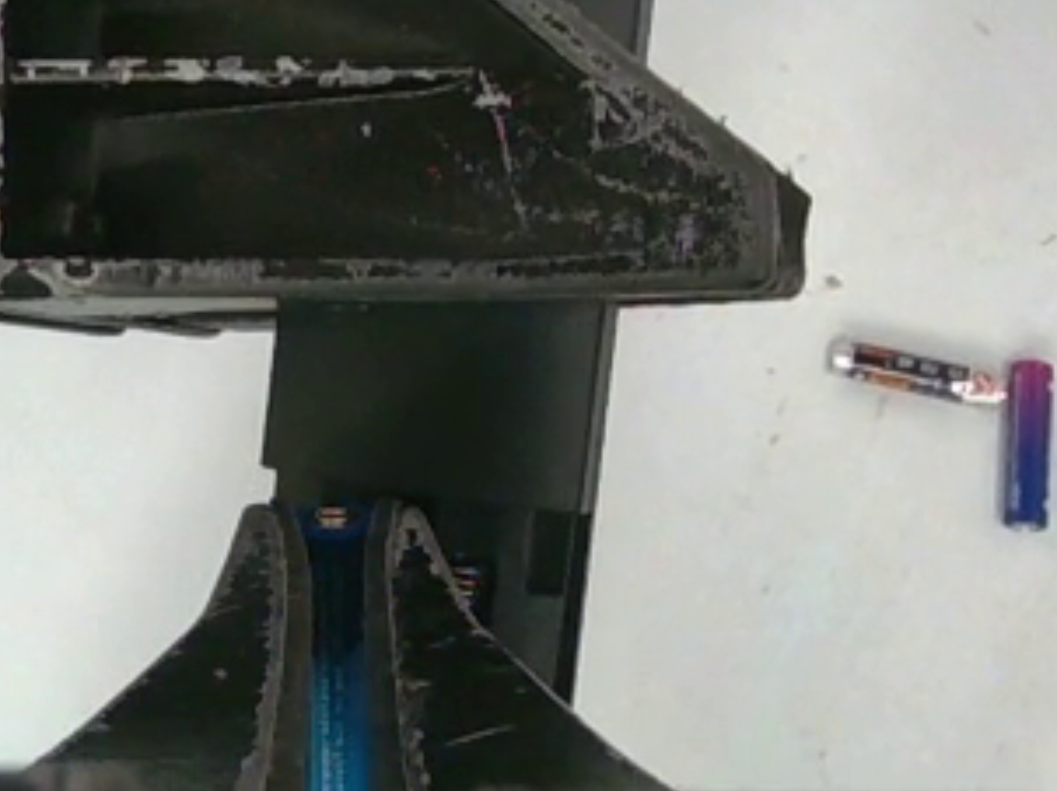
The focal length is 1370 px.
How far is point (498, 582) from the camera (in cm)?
14.8
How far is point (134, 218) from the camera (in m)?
0.15
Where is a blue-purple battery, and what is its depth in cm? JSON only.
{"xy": [1027, 467], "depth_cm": 33.9}
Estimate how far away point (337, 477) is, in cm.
15.4
